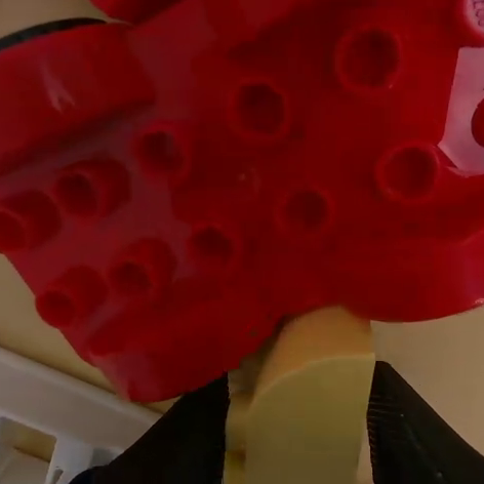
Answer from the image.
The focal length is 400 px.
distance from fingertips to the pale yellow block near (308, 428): 0.026 metres
